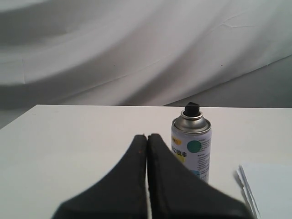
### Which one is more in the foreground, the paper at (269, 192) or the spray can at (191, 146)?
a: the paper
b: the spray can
b: the spray can

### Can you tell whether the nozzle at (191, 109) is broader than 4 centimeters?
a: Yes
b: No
b: No

